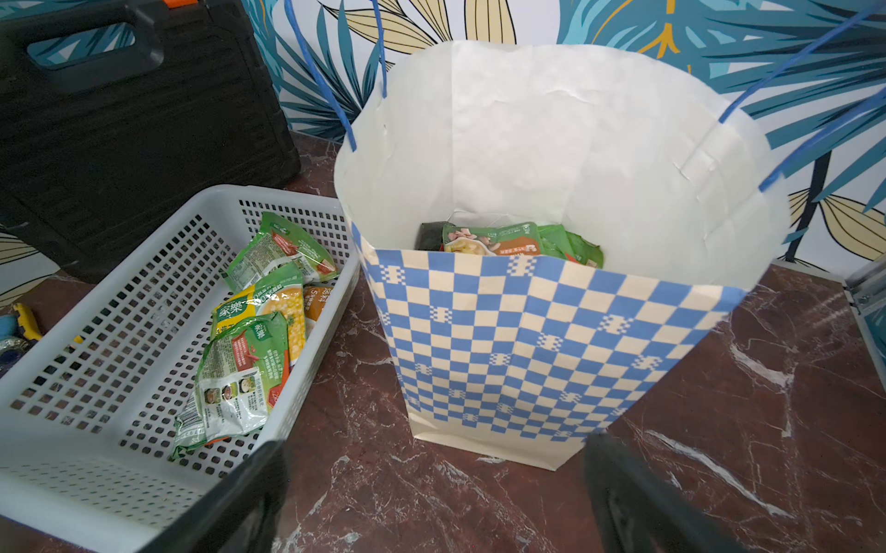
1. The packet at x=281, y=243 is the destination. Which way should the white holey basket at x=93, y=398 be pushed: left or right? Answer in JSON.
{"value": "right"}
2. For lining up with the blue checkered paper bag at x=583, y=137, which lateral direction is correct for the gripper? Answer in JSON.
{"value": "right"}
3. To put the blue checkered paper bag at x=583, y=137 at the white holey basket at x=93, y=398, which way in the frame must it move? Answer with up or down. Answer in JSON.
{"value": "down"}
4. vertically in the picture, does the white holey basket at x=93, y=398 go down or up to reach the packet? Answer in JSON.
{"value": "up"}
